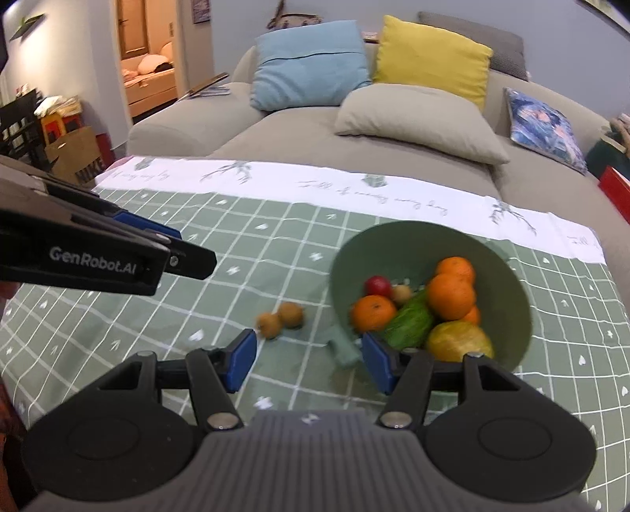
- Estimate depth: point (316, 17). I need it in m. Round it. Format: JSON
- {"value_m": 0.98}
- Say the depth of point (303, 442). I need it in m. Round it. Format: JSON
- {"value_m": 0.05}
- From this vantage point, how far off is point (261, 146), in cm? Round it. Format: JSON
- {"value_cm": 68}
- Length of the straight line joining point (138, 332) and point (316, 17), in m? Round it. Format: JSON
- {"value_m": 1.39}
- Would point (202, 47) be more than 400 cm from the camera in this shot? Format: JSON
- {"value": false}
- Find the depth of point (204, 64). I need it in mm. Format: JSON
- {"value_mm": 2151}
